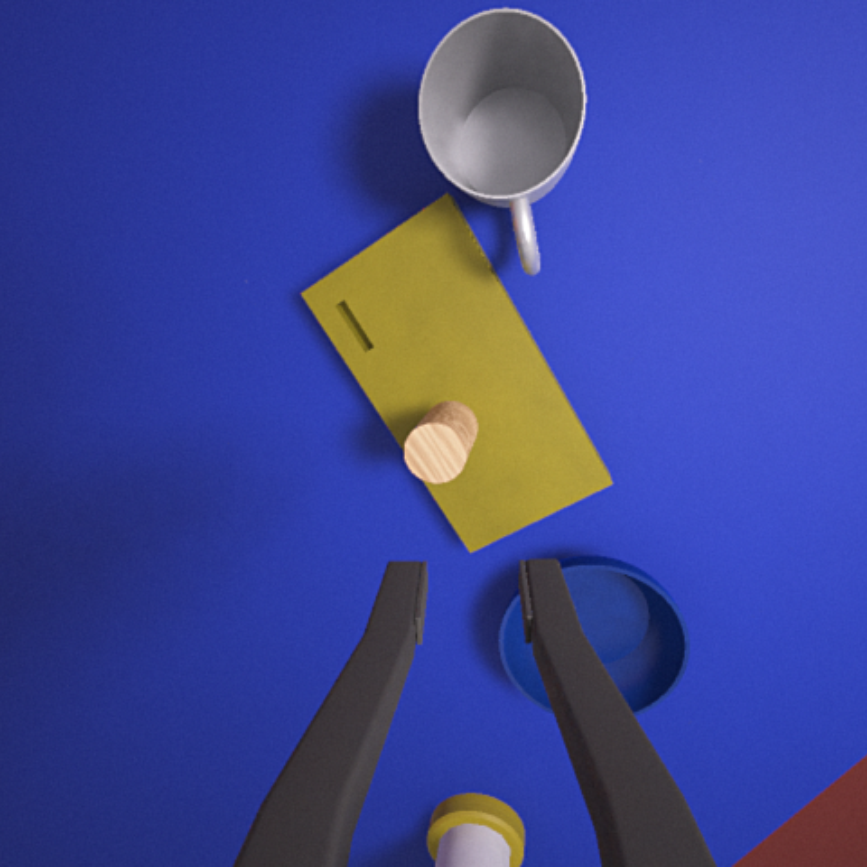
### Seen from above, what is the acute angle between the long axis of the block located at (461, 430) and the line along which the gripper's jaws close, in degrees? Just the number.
59

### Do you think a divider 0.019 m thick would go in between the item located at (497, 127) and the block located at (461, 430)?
Nope.

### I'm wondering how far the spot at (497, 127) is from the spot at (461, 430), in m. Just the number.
0.188

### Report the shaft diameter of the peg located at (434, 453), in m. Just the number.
0.037

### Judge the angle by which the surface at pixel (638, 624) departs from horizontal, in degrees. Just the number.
2

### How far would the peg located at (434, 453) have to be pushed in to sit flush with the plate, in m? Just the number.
0.056

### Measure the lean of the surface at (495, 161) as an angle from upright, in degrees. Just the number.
90

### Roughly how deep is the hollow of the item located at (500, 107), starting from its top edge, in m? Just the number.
0.089

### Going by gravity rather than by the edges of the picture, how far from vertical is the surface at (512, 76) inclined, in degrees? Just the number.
5

